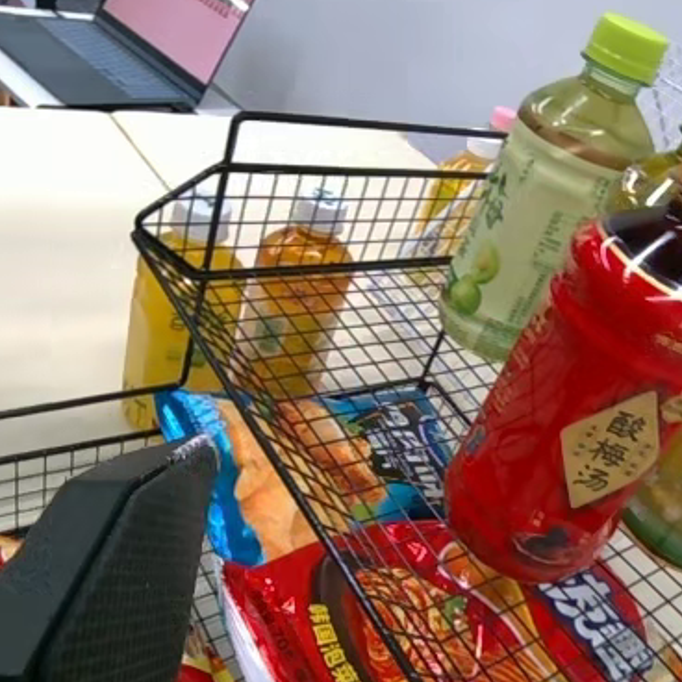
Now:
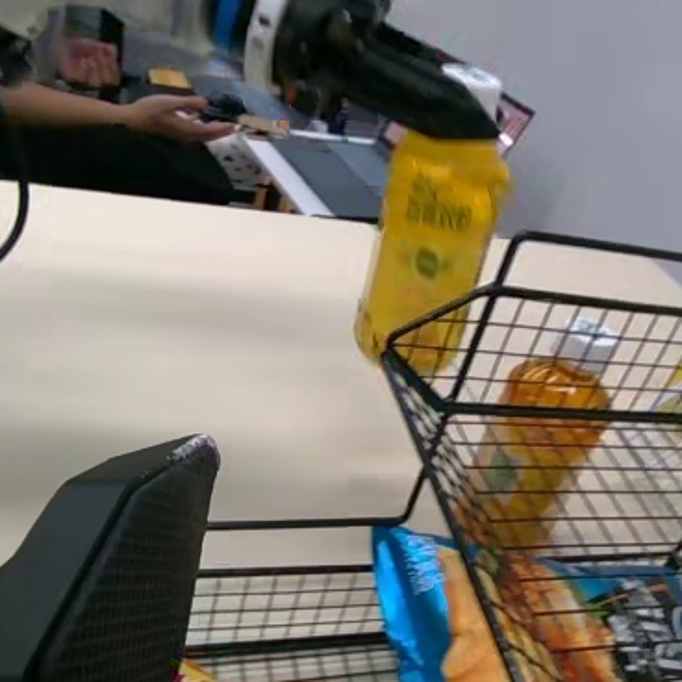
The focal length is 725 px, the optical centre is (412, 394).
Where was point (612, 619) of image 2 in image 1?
[368, 432]
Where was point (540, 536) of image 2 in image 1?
[306, 387]
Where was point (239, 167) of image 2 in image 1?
out of view
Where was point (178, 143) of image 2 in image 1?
out of view
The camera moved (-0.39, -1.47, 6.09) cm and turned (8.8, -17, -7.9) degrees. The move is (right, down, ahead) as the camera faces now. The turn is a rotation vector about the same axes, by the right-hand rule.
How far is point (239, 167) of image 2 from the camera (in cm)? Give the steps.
In image 1: out of view, so can't triangulate
Estimated depth ≈ 132.0 cm
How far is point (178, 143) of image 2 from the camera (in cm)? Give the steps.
In image 1: out of view, so can't triangulate
Estimated depth ≈ 113.6 cm
